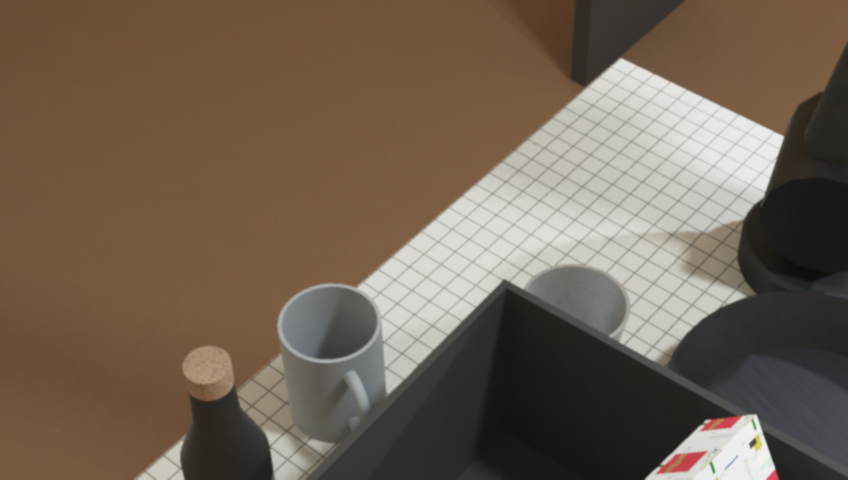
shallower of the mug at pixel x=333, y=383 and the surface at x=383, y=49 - the mug at pixel x=333, y=383
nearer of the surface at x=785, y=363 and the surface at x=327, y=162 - the surface at x=785, y=363
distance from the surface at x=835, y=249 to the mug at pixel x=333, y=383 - 415 mm
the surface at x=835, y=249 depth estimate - 1171 mm
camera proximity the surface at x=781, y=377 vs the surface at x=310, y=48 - the surface at x=781, y=377
